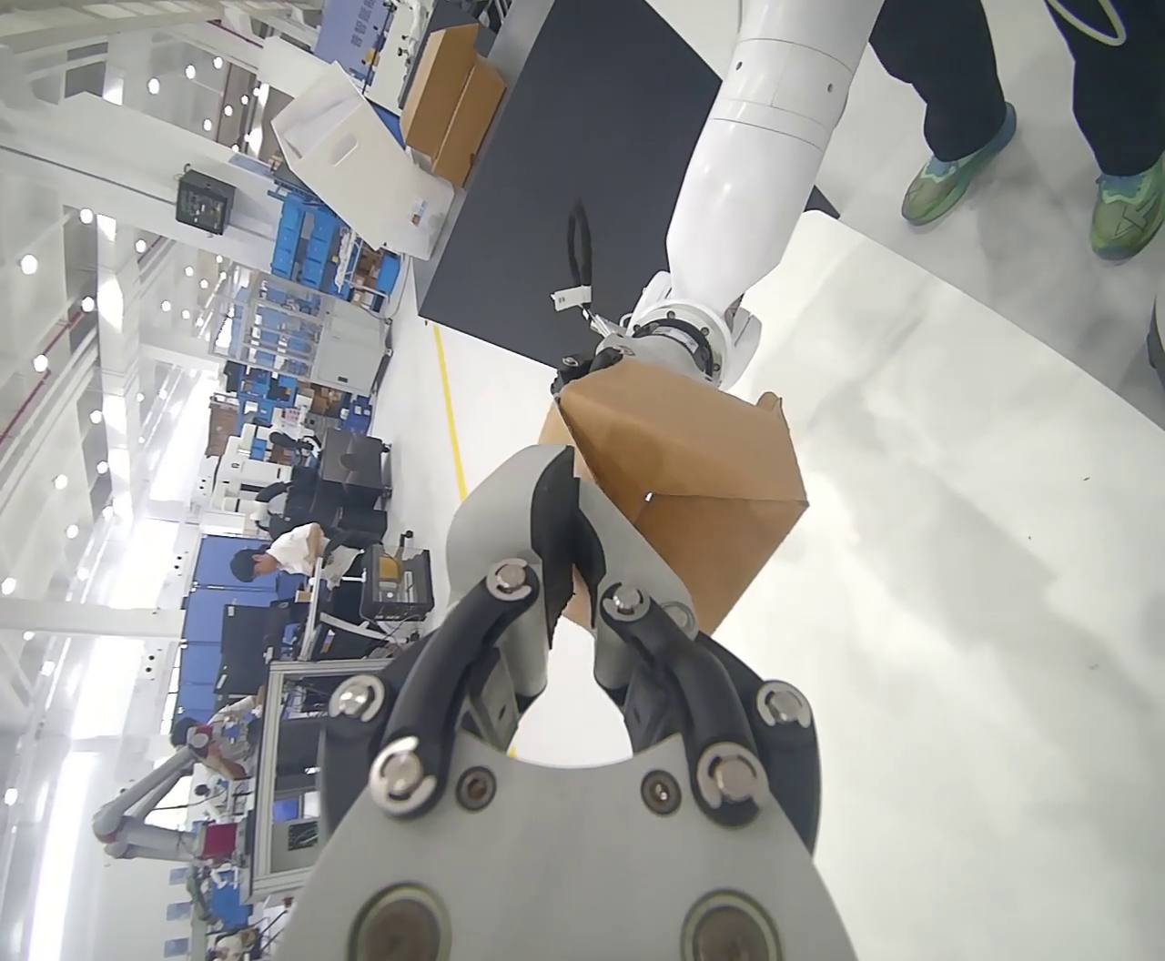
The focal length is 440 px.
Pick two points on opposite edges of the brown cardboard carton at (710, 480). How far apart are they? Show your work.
Real size ≈ 8.6 cm
Edges: (612, 366), (772, 552)
Apparent size = sqrt((772 - 612)^2 + (552 - 366)^2) = 245 px
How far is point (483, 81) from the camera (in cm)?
78.8
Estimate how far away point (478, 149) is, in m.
0.865
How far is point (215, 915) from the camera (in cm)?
305.1
